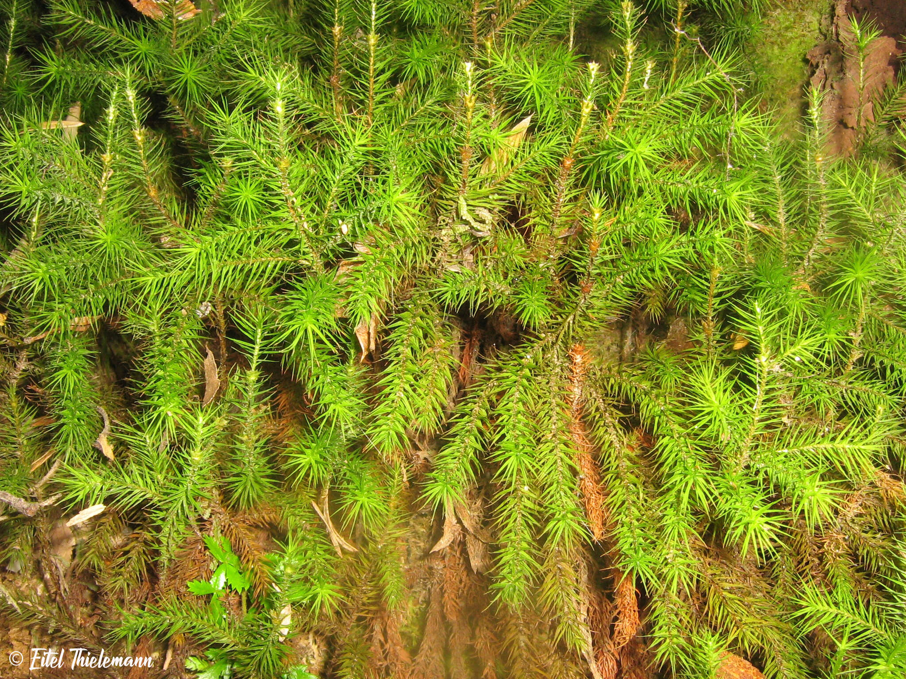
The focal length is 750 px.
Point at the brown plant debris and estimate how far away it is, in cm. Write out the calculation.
Location: (585, 447)
Edges: (573, 346), (598, 539)
Size in the image = sqrt((598 - 573)^2 + (539 - 346)^2) = 195 px
Real size ≈ 5.0 cm
Distance = focal length * real size / size in the image = 750 * 5.0 / 195 = 19.2 cm
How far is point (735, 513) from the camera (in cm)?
17.5
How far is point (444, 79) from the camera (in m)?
0.194
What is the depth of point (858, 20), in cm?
21.5
